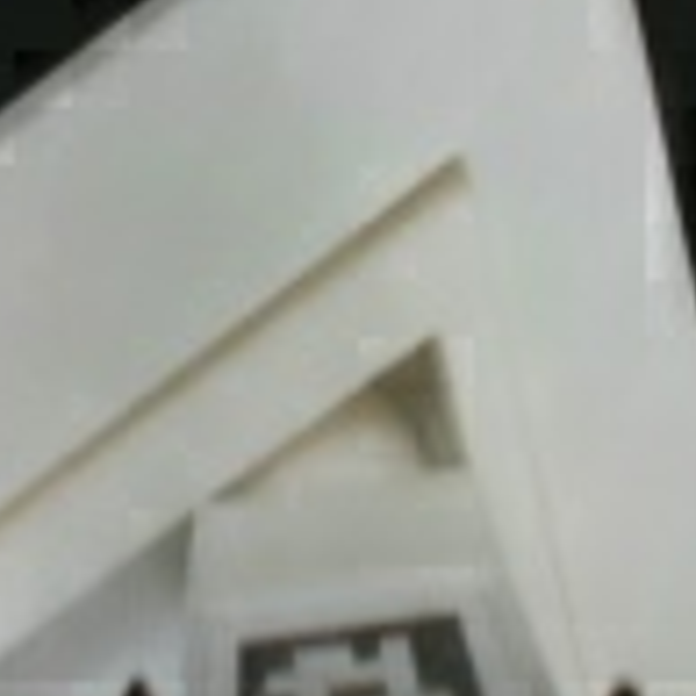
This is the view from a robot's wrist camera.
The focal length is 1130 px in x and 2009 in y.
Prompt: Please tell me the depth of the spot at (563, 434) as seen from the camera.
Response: Estimated at 12.5 cm.

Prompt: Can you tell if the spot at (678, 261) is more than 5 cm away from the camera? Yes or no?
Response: Yes

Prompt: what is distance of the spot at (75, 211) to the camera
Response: Roughly 11.8 cm from the viewpoint.

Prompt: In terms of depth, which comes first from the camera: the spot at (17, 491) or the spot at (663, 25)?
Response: That's the spot at (17, 491).

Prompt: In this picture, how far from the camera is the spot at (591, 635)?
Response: The camera is 13.0 cm from the spot at (591, 635).

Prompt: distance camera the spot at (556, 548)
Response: Its depth is about 12.7 cm.

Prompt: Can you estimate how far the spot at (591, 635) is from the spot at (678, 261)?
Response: ~2.5 cm

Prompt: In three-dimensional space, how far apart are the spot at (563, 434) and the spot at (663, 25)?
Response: They're about 4.2 cm apart.

